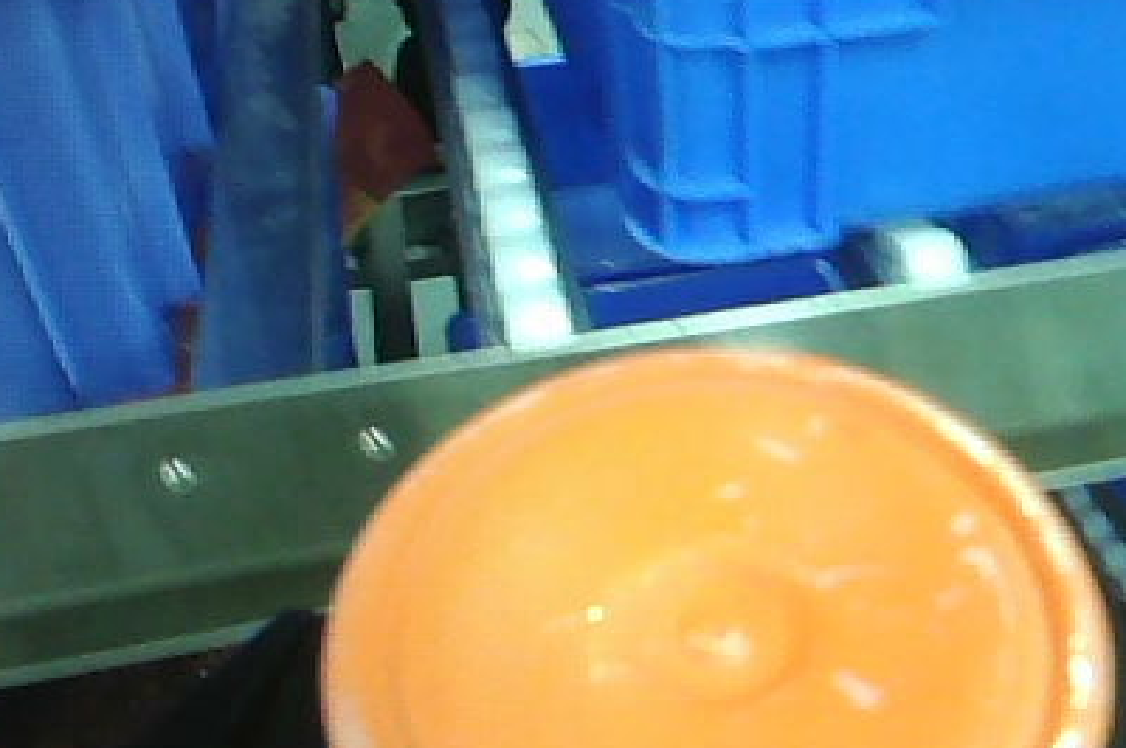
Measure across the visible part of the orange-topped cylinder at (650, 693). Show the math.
Physical size: about 4.8 cm
Edge pixels: (322, 693), (1113, 693)
Apparent size = 1113 - 322 = 791 px
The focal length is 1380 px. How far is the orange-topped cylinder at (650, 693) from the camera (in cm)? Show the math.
Distance from the camera = focal length * physical size / apparent size = 1380 * 4.8 / 791 = 8.4 cm
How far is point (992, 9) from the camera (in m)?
0.47
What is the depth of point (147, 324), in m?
0.43
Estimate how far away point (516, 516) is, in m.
0.09
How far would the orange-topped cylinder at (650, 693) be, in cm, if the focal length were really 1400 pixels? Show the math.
Distance from the camera = focal length * physical size / apparent size = 1400 * 4.8 / 791 = 8.5 cm
